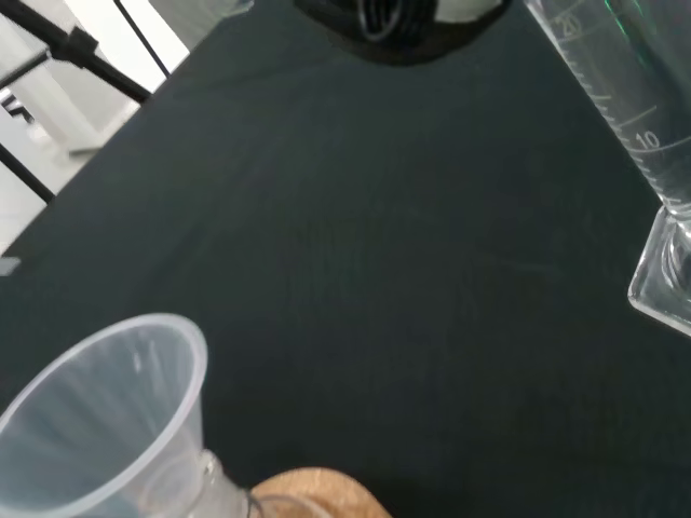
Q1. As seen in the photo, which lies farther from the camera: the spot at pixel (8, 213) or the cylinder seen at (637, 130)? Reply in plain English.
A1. The spot at pixel (8, 213) lies farther out.

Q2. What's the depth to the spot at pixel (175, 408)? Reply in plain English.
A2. About 18.7 cm from the camera.

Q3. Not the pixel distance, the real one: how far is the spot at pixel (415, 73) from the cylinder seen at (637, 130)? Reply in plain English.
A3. About 31.5 cm.

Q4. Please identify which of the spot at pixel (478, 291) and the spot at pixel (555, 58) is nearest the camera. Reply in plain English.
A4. The nearer one is the spot at pixel (478, 291).

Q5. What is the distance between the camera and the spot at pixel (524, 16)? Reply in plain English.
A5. Estimated at 48.3 cm.

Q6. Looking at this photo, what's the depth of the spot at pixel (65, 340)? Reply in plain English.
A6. Somewhere near 44.1 cm.

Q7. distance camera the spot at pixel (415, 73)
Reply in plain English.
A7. The depth is 49.4 cm.

